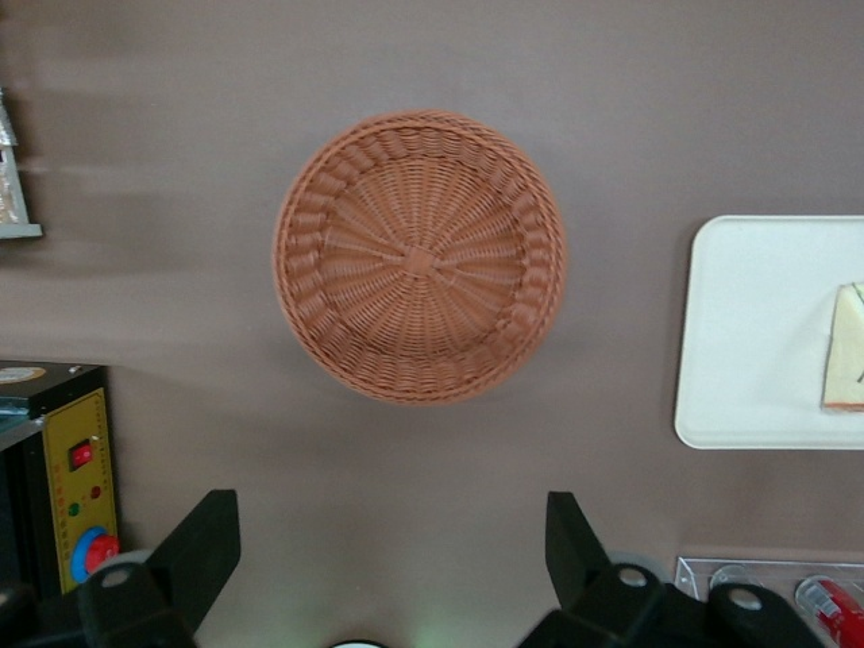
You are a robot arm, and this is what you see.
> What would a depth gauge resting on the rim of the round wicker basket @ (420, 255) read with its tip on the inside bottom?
approximately 5 cm
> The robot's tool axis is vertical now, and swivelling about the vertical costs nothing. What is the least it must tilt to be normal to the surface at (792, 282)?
approximately 0°
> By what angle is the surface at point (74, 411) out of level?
approximately 90°
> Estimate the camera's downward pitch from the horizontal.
approximately 79°
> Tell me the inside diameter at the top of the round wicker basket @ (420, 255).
approximately 28 cm
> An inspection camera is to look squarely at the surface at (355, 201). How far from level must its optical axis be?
approximately 81°
